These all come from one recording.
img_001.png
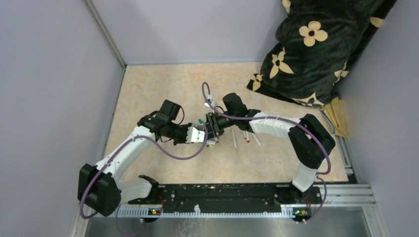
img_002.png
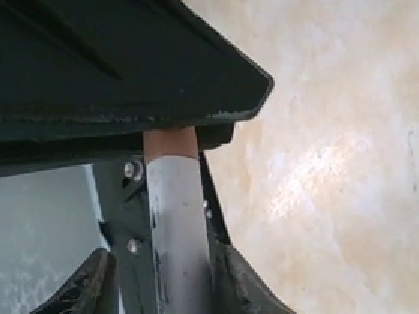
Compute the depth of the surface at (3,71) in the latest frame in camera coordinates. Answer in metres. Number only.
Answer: 0.127
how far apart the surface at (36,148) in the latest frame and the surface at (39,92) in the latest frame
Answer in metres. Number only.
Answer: 0.022
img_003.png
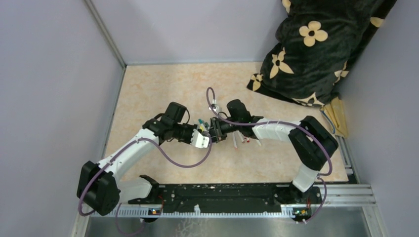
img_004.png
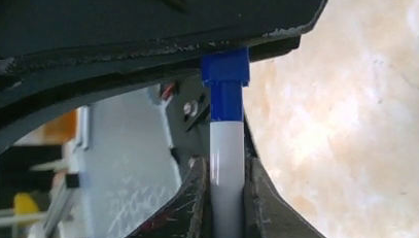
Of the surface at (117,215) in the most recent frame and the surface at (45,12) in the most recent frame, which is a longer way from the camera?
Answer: surface at (117,215) in the most recent frame
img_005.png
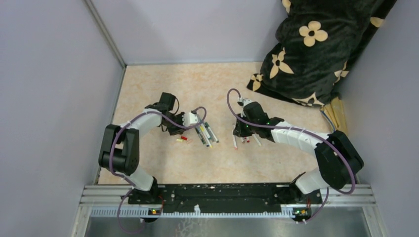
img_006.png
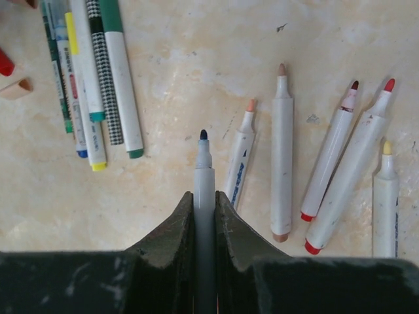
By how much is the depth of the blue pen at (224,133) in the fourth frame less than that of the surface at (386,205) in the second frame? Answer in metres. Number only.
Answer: 0.146
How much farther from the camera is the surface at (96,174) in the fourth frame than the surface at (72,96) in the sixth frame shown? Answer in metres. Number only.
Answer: 0.479
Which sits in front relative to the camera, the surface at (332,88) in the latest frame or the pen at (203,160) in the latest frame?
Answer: pen at (203,160) in the latest frame
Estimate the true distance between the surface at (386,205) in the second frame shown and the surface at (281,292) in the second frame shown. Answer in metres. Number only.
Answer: 0.078
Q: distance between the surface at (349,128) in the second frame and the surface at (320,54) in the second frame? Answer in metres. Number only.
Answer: 0.037
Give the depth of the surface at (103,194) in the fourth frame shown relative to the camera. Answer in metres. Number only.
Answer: 0.670
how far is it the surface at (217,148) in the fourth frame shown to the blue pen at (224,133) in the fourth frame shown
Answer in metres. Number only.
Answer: 0.004
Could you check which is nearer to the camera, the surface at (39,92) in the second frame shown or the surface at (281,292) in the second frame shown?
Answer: surface at (39,92) in the second frame shown
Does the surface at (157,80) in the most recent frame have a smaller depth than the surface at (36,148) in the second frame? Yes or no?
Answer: no
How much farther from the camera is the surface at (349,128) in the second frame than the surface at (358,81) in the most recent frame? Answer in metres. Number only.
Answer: 0.122
